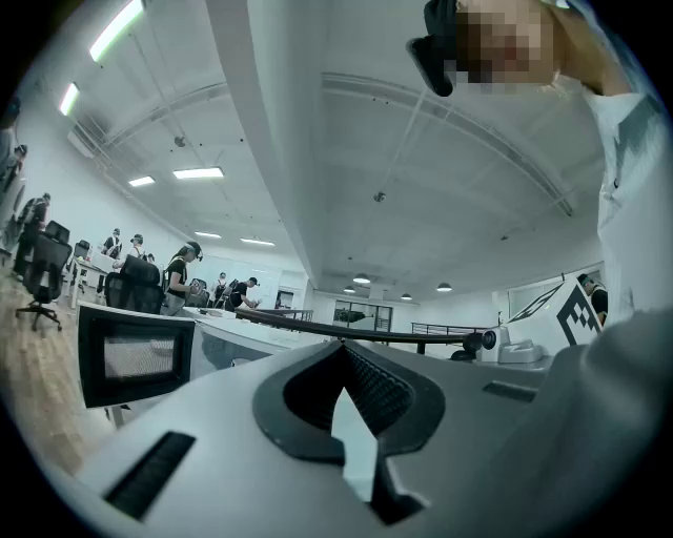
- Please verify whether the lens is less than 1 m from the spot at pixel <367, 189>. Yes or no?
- No.
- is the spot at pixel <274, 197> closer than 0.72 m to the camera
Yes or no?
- No.
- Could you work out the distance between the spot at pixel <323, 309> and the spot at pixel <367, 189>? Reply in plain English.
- Estimated: 4.99 m.
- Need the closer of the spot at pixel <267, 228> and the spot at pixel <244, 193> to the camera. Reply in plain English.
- The spot at pixel <244, 193> is nearer the lens.
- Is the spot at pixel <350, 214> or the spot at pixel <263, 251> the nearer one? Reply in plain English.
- The nearer one is the spot at pixel <350, 214>.
